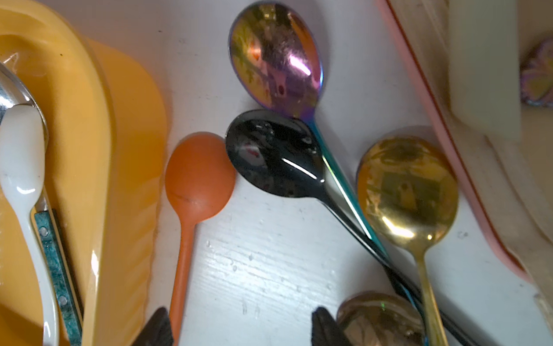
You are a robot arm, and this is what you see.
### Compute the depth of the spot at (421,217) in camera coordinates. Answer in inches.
About 5 in from the camera.

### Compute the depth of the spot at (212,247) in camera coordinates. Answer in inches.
About 7 in from the camera.

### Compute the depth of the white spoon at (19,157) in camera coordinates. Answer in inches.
About 6 in from the camera.

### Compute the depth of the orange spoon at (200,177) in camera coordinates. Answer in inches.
About 6 in from the camera.

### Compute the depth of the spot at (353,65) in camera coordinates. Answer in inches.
About 6 in from the camera.

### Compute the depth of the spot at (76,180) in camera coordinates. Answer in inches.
About 7 in from the camera.

